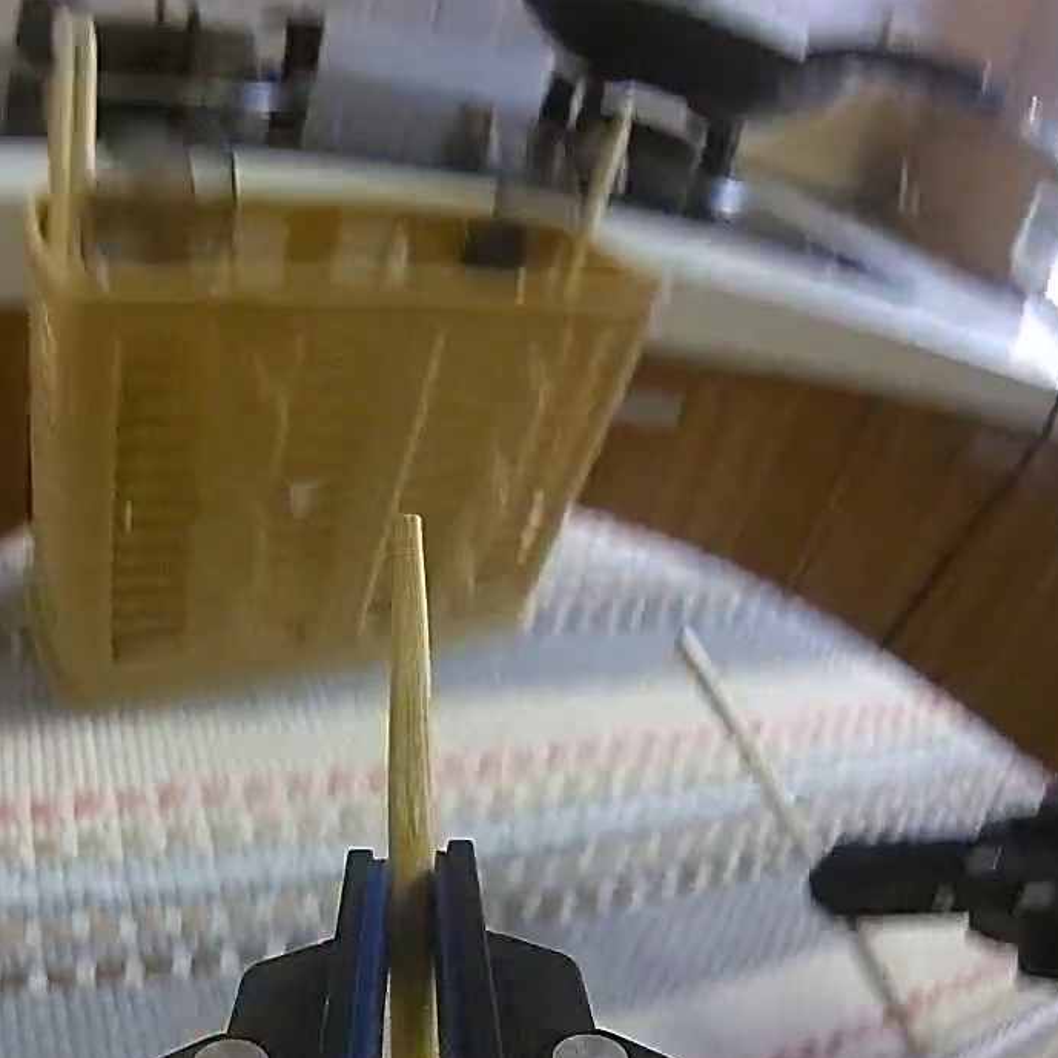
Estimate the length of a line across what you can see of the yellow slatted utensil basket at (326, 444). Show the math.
True span ≈ 17.7 cm
Opposite edges: (197, 693), (356, 198)
Apparent span = √((356 - 197)² + (693 - 198)²) = 520 px
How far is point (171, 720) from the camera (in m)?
0.302
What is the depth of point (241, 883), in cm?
26.4
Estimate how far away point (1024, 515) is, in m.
0.831
